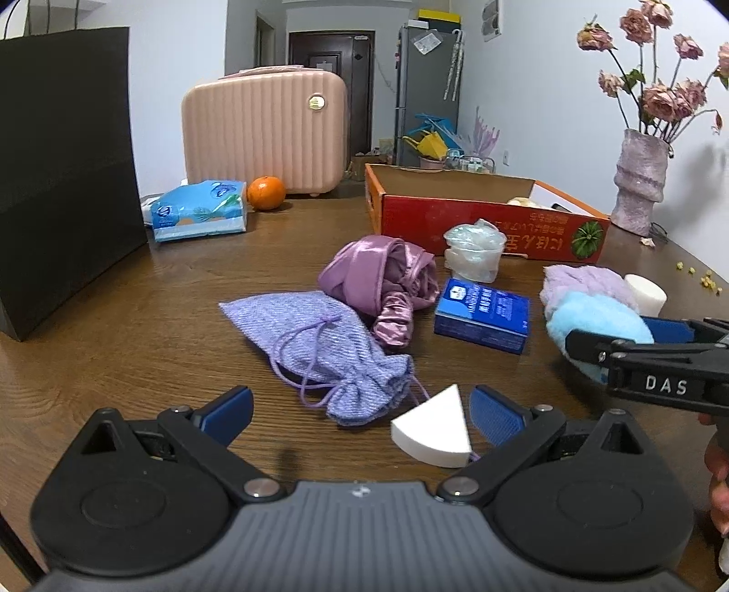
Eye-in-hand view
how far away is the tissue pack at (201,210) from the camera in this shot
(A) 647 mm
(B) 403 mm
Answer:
(B) 403 mm
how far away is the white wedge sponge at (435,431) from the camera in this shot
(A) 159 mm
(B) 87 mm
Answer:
(A) 159 mm
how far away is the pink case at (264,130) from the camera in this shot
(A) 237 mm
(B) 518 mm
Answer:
(B) 518 mm
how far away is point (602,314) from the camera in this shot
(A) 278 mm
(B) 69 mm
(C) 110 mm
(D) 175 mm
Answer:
(D) 175 mm
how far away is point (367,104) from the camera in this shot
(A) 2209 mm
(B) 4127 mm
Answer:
(B) 4127 mm
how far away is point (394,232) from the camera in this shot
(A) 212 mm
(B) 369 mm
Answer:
(B) 369 mm
